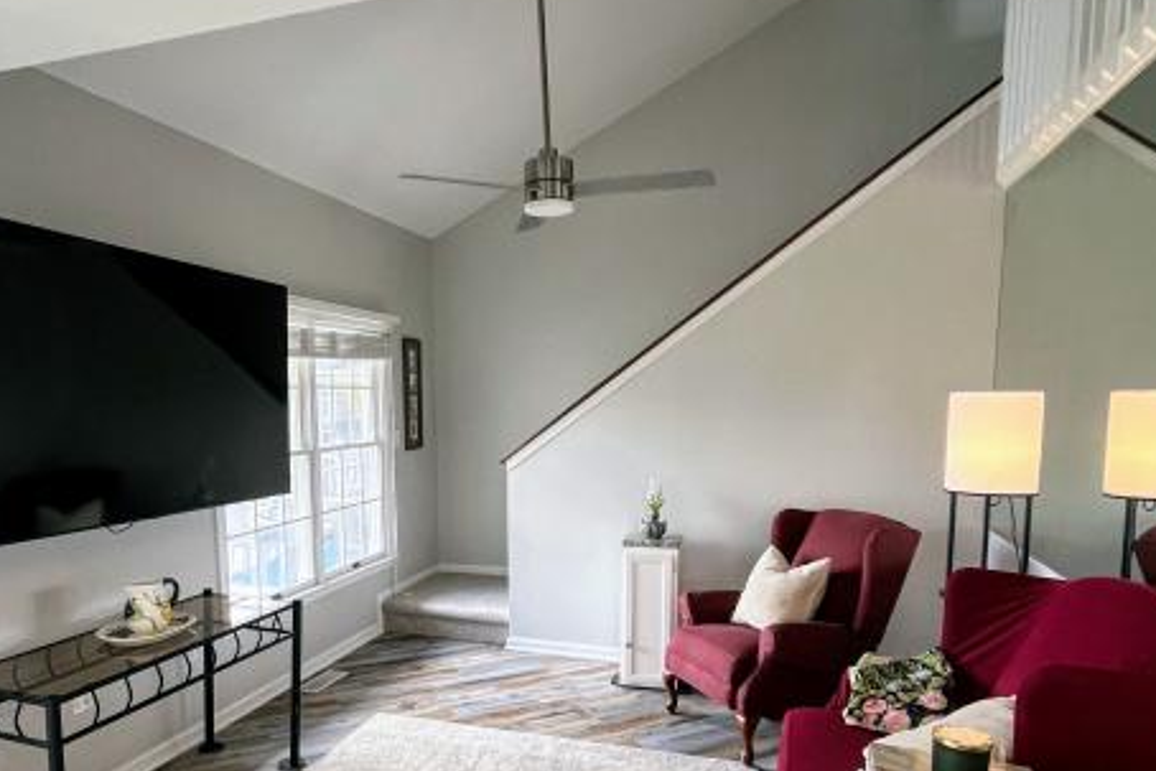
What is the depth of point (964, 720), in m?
1.787
